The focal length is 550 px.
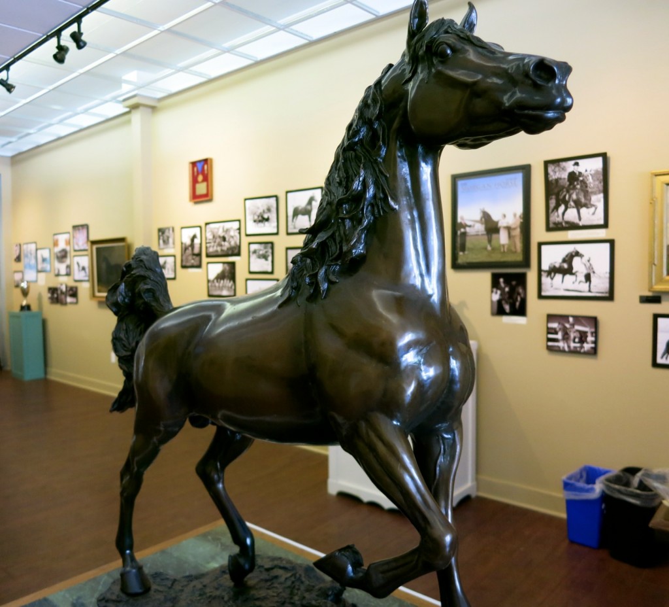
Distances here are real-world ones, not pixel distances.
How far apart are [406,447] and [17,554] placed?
259 centimetres

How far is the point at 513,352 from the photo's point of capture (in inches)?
137

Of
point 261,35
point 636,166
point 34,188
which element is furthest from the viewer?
point 34,188

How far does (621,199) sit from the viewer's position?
3.03 m

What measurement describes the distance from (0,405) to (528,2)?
6453mm

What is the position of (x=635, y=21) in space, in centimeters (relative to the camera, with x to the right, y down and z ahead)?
(159, -149, 293)

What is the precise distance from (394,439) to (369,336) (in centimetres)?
20

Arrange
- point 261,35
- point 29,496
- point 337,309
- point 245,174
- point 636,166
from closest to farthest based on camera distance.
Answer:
1. point 337,309
2. point 636,166
3. point 29,496
4. point 261,35
5. point 245,174

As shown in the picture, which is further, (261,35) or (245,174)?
(245,174)

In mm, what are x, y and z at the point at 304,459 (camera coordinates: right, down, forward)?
(-240, 1232, 4383)

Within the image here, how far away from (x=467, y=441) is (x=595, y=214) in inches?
61.1

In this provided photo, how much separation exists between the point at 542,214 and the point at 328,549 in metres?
2.24

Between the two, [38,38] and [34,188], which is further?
[34,188]

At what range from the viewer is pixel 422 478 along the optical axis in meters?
1.07

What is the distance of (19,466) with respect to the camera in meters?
4.16

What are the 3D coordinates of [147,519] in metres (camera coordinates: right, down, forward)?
(-1.07, 1.23, 3.17)

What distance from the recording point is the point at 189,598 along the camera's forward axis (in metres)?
1.64

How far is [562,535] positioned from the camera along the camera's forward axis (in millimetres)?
3033

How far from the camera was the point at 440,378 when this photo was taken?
43.7 inches

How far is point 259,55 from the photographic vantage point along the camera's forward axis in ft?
16.0

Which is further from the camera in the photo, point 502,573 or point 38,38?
point 38,38

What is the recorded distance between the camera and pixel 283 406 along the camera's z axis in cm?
124

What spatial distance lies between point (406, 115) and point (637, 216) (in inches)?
94.1
